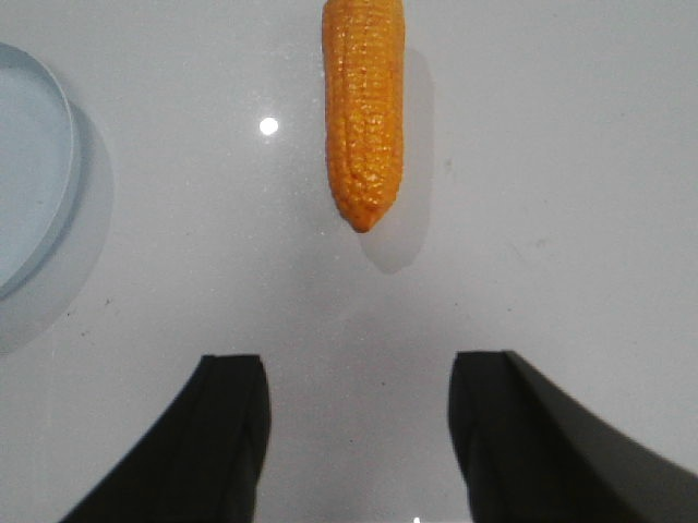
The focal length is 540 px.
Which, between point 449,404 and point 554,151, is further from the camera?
point 554,151

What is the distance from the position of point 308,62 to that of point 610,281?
0.664ft

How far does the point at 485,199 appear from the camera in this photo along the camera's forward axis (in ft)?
0.911

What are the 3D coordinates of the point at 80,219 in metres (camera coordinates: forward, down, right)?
(0.309, -0.017, -0.152)

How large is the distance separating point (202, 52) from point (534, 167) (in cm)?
20.7

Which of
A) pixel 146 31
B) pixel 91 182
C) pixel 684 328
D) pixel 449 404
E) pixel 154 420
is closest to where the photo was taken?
pixel 449 404

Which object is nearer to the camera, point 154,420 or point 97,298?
point 154,420

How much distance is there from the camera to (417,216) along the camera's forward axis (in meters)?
0.281

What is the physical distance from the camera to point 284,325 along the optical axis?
27.5 centimetres

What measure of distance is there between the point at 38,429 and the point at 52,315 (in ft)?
0.194

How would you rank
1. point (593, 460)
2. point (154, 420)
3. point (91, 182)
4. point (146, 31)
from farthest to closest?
point (146, 31), point (91, 182), point (154, 420), point (593, 460)

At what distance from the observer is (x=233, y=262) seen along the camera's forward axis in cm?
28.8

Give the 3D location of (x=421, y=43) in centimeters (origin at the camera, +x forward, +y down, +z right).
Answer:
(30.9, -11.8, 4.4)

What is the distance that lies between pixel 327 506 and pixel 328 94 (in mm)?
195

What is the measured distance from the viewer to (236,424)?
8.7 cm

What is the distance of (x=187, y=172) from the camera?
1.010ft

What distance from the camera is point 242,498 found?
86 millimetres

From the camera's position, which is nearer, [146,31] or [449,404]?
[449,404]

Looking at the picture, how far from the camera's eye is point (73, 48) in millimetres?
345

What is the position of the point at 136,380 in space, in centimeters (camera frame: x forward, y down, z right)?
(27.8, 6.8, -10.7)

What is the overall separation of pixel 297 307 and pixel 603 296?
0.149 meters

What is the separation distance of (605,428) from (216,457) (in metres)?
0.058

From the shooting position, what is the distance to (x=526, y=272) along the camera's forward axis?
265 mm
